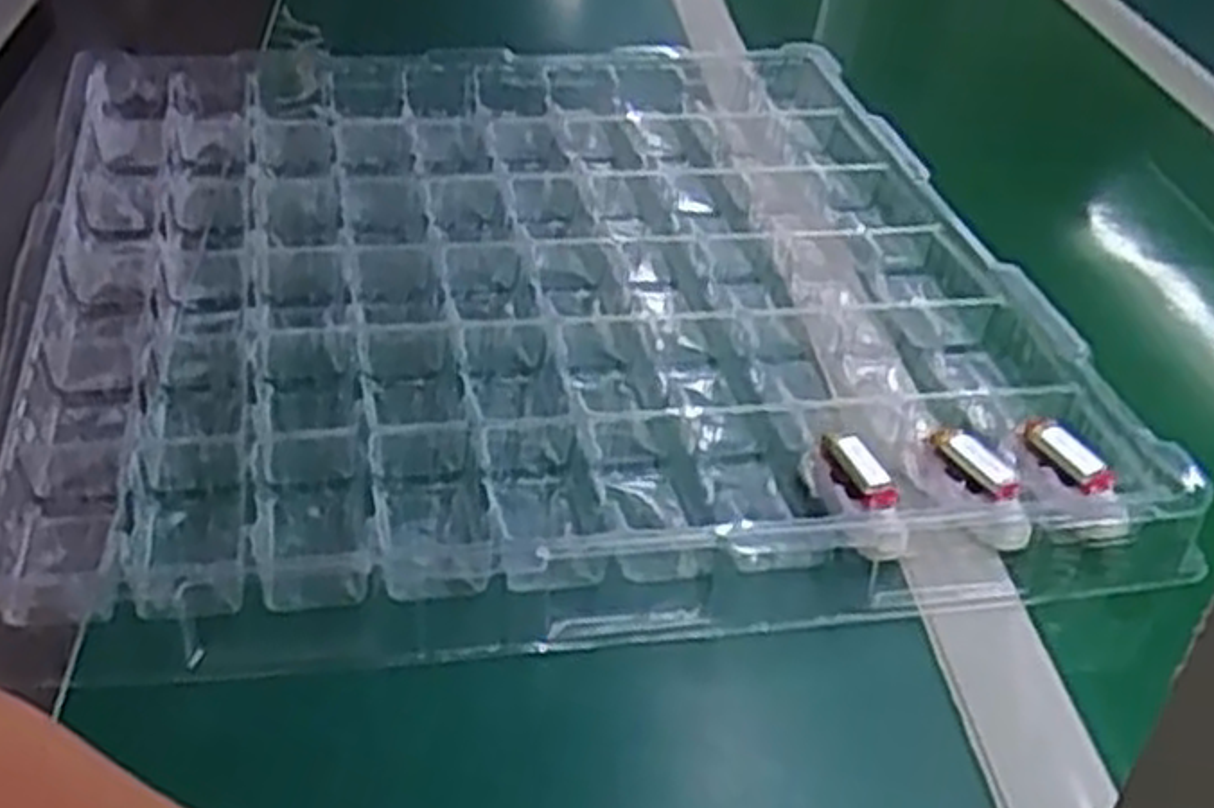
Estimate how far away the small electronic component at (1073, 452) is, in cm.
52.0
